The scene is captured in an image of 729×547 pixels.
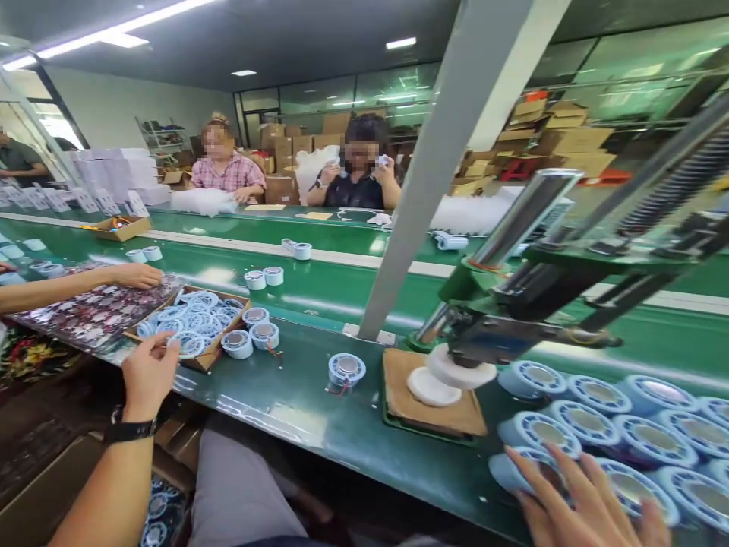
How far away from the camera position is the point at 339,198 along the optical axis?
1295 millimetres

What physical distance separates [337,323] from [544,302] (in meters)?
0.378

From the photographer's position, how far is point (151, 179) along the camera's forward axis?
121.8 centimetres

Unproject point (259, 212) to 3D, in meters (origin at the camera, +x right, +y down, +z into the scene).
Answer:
(-0.551, -0.447, 1.214)

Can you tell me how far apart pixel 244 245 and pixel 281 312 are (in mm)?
417

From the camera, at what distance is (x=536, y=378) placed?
47.5 cm

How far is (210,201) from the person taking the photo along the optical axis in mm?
1125

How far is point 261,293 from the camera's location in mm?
661

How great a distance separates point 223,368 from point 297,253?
0.498 metres

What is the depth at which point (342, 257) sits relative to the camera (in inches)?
33.75

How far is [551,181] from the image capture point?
27.6 centimetres

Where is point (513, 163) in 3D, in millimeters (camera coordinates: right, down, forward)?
(1979, -2095, 4467)

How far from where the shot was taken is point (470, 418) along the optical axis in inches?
15.94

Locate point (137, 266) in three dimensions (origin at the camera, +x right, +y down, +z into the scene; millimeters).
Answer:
(-586, -25, 477)

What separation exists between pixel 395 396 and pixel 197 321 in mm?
379

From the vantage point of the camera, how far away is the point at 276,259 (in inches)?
32.53

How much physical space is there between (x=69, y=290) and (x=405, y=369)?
0.750 metres
